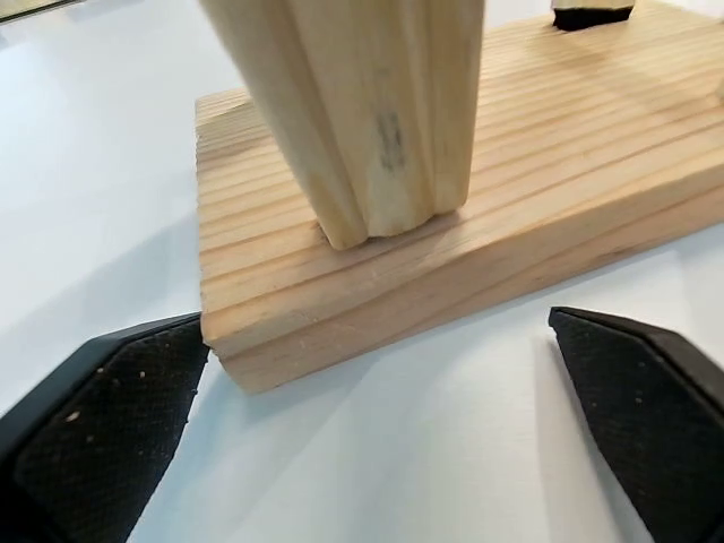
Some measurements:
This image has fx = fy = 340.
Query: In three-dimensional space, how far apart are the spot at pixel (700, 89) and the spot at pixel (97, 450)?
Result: 21.2cm
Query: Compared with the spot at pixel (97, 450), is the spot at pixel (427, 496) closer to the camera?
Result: no
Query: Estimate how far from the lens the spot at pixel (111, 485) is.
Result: 6.2cm
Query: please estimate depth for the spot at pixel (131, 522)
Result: 6.7cm
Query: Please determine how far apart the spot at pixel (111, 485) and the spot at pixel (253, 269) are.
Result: 5.2cm
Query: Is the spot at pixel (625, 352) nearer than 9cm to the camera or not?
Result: yes
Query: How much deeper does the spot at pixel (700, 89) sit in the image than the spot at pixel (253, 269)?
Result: 3.7cm
